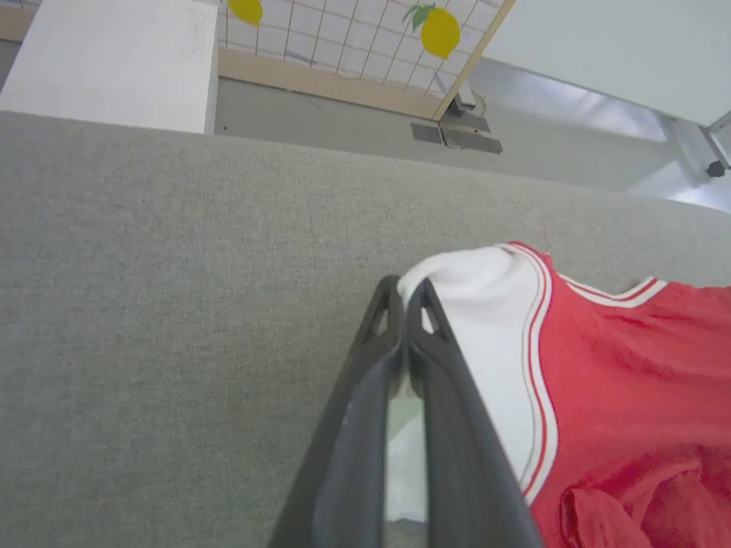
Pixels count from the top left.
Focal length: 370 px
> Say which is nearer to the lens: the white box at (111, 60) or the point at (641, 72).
white box at (111, 60)
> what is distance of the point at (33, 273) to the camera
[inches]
6.7
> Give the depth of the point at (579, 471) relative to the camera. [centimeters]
19.9
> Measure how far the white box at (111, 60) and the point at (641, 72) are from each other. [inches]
50.4
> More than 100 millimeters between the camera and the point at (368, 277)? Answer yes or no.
Yes.
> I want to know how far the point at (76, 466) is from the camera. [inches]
5.8
